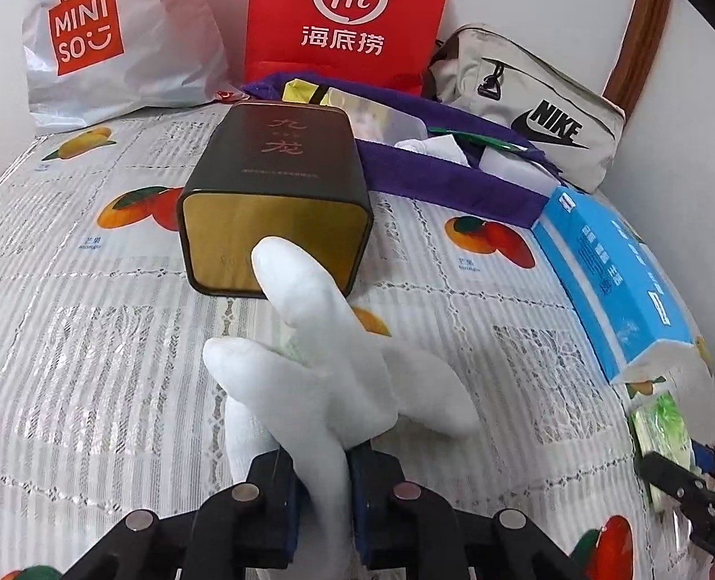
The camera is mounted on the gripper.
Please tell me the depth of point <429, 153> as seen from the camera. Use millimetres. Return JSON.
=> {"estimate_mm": 273}
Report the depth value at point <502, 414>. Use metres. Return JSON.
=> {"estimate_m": 0.152}
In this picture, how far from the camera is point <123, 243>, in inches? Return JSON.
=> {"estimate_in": 6.7}
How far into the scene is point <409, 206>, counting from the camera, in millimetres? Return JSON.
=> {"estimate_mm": 255}
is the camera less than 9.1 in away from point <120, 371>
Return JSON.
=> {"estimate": true}
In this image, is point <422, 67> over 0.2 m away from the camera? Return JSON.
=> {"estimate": true}
